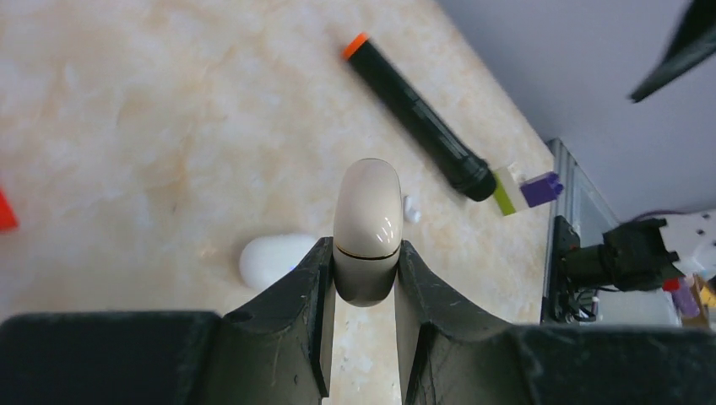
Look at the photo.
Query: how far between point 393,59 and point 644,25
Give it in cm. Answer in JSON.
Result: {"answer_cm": 43.4}
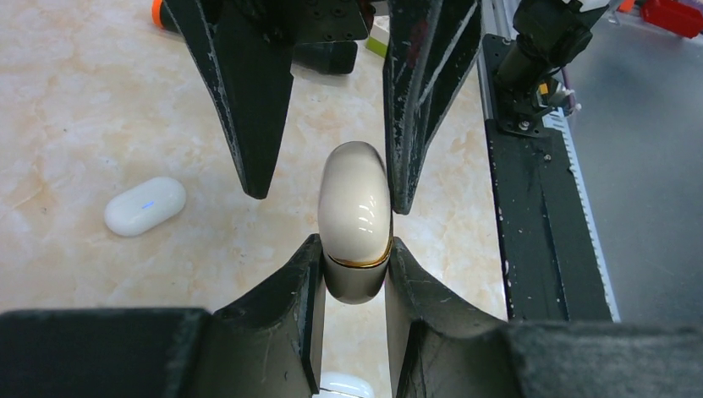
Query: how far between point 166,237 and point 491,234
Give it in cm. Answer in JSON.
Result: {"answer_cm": 33.2}
